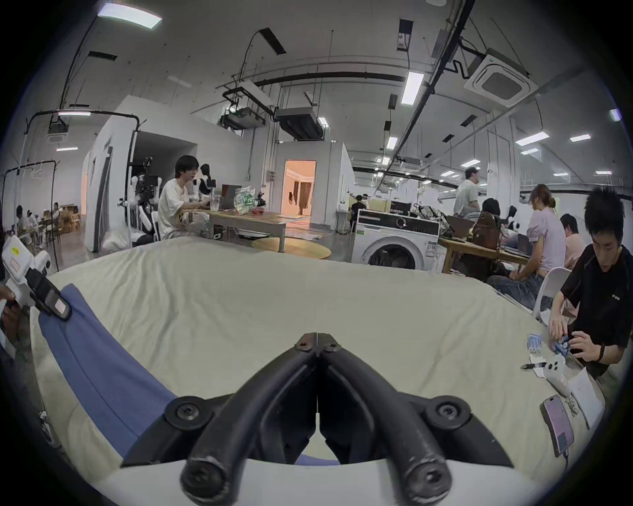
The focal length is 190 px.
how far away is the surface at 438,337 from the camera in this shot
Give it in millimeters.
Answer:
366 millimeters.
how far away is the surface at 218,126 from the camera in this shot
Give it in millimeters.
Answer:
4199 millimeters.
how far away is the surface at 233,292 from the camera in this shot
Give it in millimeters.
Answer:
513 millimeters.
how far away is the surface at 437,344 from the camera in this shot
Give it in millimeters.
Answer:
342 millimeters.
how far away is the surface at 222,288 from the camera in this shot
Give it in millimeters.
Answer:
521 millimeters.
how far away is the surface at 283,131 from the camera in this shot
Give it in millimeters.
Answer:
5972 millimeters.
